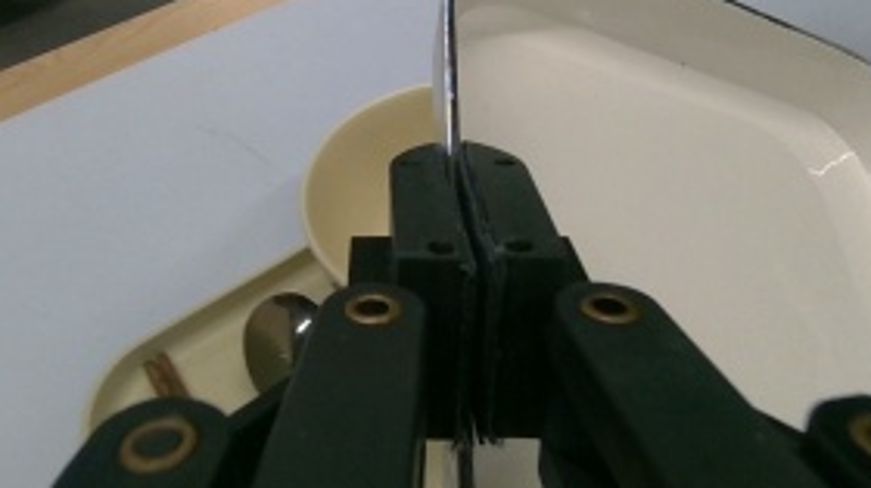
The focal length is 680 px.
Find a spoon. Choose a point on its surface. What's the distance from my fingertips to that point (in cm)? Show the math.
Where the fingertips would meet: pixel (441, 206), depth ≈ 11.4 cm
Spoon: pixel (278, 321), depth ≈ 25.8 cm
Ahead = object depth − fingertip depth = 25.8 − 11.4 = 14.4 cm
Right of the fingertips ≈ -5.0 cm
Down from the fingertips ≈ 5.4 cm
Distance = √(ahead² + right² + down²) = √(14.4² + (-5.0)² + 5.4²) = 16.2 cm
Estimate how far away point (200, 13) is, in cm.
51.8
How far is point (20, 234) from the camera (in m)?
0.336
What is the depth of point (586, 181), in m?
0.186
